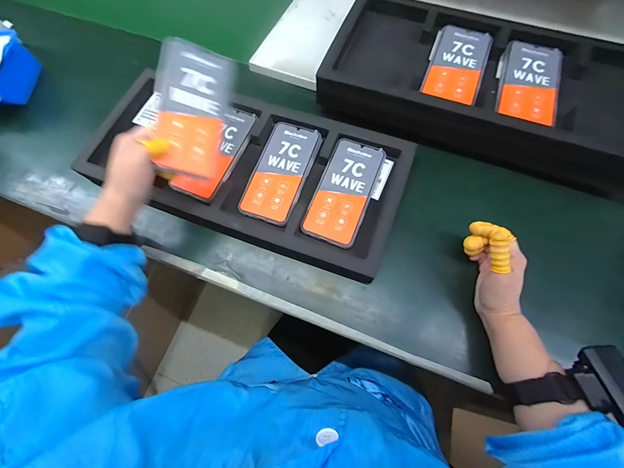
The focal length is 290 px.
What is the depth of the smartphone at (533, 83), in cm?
42.0
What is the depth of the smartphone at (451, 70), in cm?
43.5
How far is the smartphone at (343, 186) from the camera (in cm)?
42.2
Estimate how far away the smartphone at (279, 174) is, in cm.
44.1
